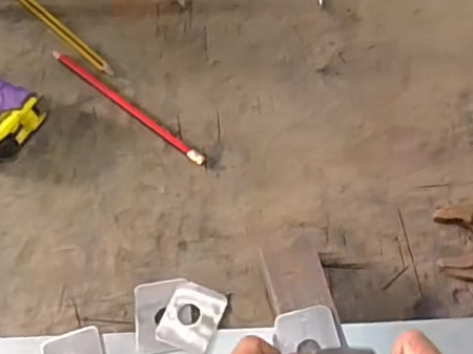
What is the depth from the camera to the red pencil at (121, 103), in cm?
49.8
